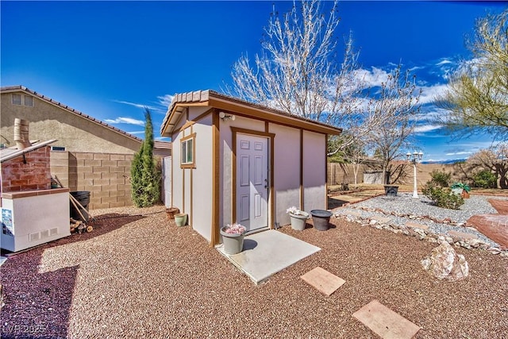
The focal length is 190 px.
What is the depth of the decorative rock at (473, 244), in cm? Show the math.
Edge pixels: (466, 241), (481, 245)
True size ≈ 29.4 cm
Apparent size = √((481 − 466)² + (245 − 241)²) = 16 px
Depth = focal length × true size / apparent size = 190 × 29.4 / 16 = 349.1 cm
